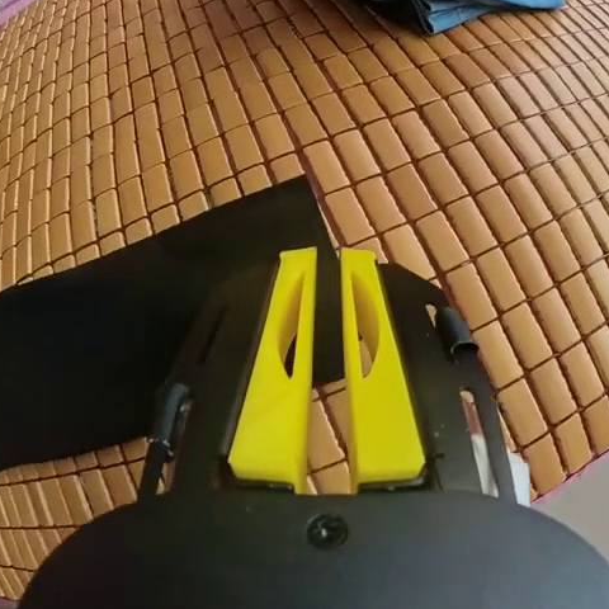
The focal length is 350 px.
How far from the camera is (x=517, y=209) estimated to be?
0.613ft

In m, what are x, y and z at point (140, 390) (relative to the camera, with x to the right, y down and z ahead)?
(-0.101, 0.054, 0.205)

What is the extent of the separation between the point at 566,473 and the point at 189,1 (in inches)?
19.46

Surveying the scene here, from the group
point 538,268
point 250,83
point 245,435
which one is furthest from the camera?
point 250,83

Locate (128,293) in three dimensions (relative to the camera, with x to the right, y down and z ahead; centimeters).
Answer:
(-11.3, -0.4, 21.4)

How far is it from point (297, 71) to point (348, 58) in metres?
0.040

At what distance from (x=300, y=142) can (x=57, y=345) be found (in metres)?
0.216

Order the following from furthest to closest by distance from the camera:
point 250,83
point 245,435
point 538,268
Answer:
1. point 250,83
2. point 538,268
3. point 245,435

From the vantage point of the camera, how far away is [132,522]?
0.165 ft

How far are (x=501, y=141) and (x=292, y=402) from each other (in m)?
0.218

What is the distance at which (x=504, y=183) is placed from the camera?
19.0 cm

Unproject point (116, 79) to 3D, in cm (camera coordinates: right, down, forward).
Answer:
(-17.7, -19.5, 25.3)

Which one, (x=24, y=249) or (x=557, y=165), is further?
(x=24, y=249)

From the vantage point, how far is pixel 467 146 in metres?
0.196

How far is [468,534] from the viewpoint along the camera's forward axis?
45 millimetres

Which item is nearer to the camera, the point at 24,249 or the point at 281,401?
the point at 281,401

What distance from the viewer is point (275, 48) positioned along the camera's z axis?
232mm

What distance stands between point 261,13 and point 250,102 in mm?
111

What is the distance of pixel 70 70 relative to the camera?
26.9 cm

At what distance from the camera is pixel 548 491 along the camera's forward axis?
0.163 metres

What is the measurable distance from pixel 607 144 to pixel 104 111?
1.340 ft

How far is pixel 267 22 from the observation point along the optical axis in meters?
0.240

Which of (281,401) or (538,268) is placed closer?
(281,401)
